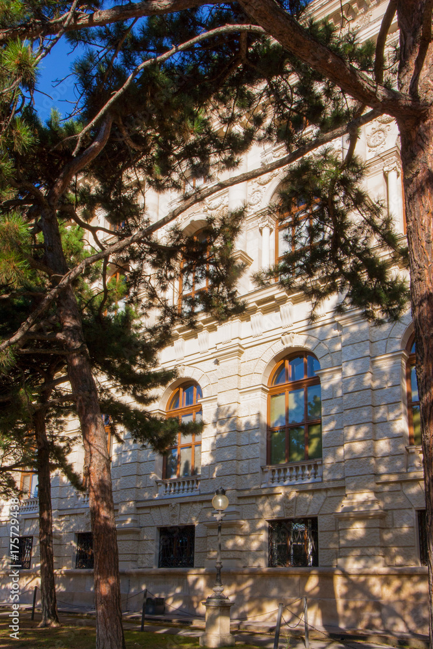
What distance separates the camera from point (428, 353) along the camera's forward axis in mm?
5840

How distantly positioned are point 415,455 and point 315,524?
3197mm

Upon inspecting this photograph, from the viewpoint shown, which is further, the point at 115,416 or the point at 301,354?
the point at 301,354

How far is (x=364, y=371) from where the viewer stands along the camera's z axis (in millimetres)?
14500

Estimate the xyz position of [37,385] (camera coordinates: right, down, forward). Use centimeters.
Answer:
(-396, 136, 1309)

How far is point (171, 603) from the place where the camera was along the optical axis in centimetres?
1702

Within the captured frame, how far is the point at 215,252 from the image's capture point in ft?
37.6

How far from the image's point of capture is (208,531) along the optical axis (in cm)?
1681

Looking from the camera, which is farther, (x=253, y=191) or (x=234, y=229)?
(x=253, y=191)

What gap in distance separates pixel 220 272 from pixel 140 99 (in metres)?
3.65

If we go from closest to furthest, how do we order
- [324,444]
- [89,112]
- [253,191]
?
[89,112], [324,444], [253,191]

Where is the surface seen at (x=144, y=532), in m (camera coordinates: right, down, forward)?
(-2.32, 6.69, 18.95)

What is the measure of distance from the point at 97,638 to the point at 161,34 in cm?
945

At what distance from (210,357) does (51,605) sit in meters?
8.51

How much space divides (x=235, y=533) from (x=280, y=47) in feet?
39.3

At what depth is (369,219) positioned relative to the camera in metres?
9.76

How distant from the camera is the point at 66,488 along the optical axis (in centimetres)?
2345

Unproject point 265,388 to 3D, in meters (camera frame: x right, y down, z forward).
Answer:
(1.44, 1.86, 17.20)

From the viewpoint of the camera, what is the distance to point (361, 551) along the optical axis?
13.2m

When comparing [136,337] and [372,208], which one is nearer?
[372,208]

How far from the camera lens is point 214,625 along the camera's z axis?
11.4 meters

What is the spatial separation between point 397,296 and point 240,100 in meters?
4.56

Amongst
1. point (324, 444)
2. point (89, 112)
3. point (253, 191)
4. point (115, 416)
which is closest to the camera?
point (89, 112)
